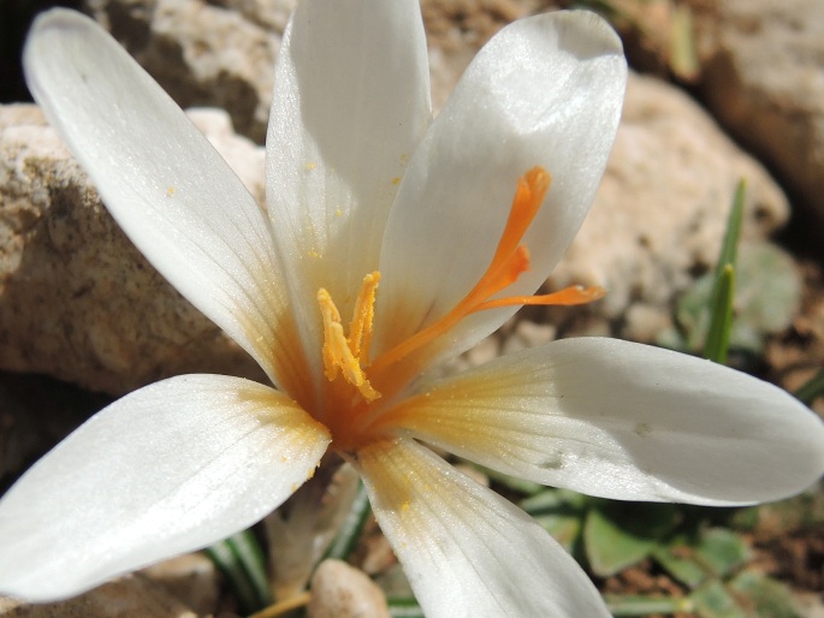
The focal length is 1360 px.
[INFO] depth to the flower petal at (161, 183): 4 in
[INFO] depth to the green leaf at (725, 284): 5 in
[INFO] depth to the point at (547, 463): 4 in
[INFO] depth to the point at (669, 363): 4 in
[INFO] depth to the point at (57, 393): 5 in
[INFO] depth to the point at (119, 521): 4 in
